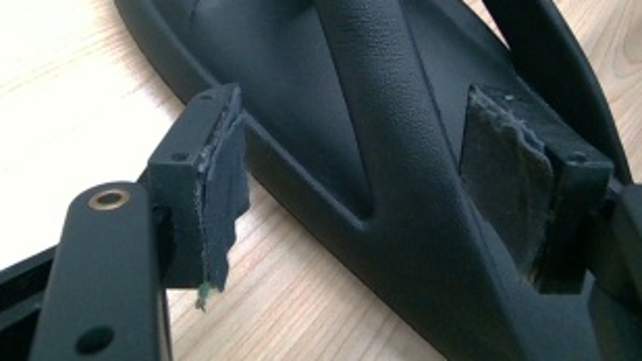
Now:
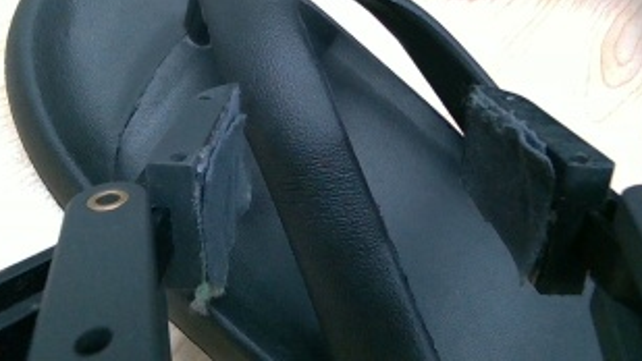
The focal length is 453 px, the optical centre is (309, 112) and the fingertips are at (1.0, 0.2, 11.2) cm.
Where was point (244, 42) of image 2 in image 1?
out of view
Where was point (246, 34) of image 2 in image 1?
out of view
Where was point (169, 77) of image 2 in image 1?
out of view
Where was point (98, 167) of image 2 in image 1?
[177, 25]
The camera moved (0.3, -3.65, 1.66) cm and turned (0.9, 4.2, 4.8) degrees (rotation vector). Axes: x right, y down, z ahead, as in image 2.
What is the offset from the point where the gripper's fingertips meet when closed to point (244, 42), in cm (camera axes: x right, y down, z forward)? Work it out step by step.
Match in image 1: out of view, so can't triangulate
Estimated depth ~ 10.3 cm
Right of the camera = (x - centre x) * depth / focal length = (244 - 309) * 10.3 / 453 = -1.5 cm
Down from the camera = (y - centre y) * depth / focal length = (42 - 112) * 10.3 / 453 = -1.6 cm
From the fingertips = (right, down, depth) - fingertips = (-1.5, -1.6, 10.3) - (1.0, 0.2, 11.2) = (-2.5, -1.8, -0.9) cm
Between the fingers? no
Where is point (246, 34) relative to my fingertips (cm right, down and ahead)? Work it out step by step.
Match in image 1: out of view, so can't triangulate
Estimated depth ~ 10.4 cm
Right of the camera = (x - centre x) * depth / focal length = (246 - 309) * 10.4 / 453 = -1.4 cm
Down from the camera = (y - centre y) * depth / focal length = (34 - 112) * 10.4 / 453 = -1.8 cm
From the fingertips = (right, down, depth) - fingertips = (-1.4, -1.8, 10.4) - (1.0, 0.2, 11.2) = (-2.4, -2.0, -0.8) cm
Between the fingers? no
